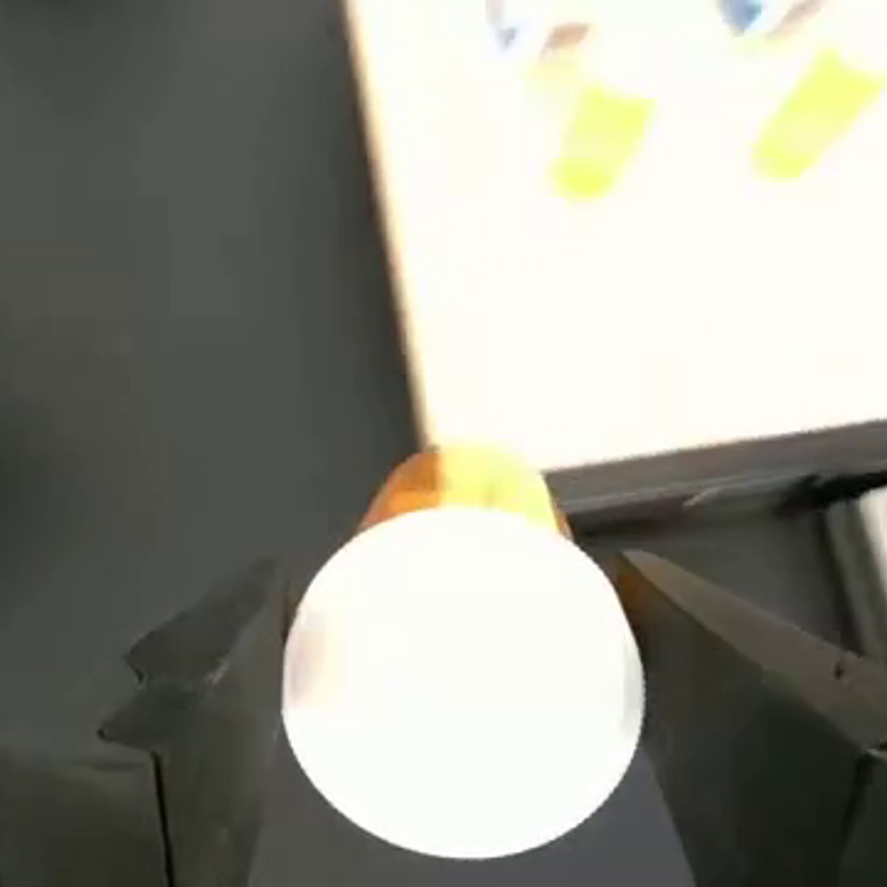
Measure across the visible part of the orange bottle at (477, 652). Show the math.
Real size ≈ 4.4 cm
Endpoints: (301, 767), (601, 572)
Apparent size = √((601 - 301)² + (767 - 572)²) = 358 px
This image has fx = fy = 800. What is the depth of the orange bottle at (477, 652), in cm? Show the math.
Depth = focal length · real size / apparent size = 800 · 4.4 / 358 = 9.8 cm
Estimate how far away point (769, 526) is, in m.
0.40
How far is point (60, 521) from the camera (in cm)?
39.6
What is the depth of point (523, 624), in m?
0.09
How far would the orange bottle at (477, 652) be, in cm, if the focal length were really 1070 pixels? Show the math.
Depth = focal length · real size / apparent size = 1070 · 4.4 / 358 = 13.2 cm
